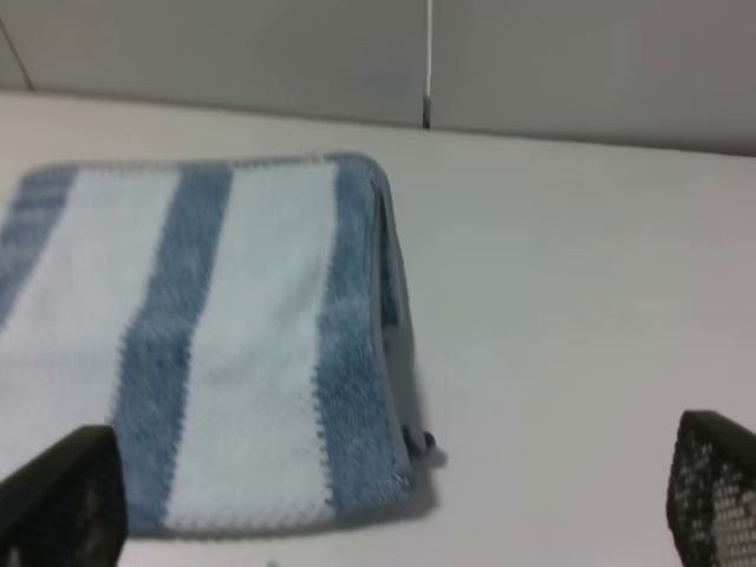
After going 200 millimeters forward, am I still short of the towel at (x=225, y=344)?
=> Yep
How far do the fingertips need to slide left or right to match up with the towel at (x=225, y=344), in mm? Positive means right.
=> -94
